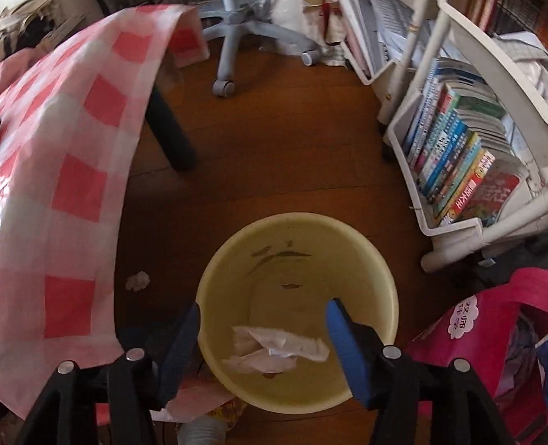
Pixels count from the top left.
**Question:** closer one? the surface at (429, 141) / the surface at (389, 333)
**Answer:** surface at (389, 333)

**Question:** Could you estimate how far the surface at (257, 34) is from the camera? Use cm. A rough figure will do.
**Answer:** 67

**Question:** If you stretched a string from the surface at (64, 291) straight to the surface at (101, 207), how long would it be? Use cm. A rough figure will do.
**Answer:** 8

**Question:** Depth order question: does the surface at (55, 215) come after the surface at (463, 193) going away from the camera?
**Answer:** No

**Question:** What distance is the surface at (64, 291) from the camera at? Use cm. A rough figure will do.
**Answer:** 13

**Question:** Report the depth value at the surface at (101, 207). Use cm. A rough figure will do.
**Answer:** 18

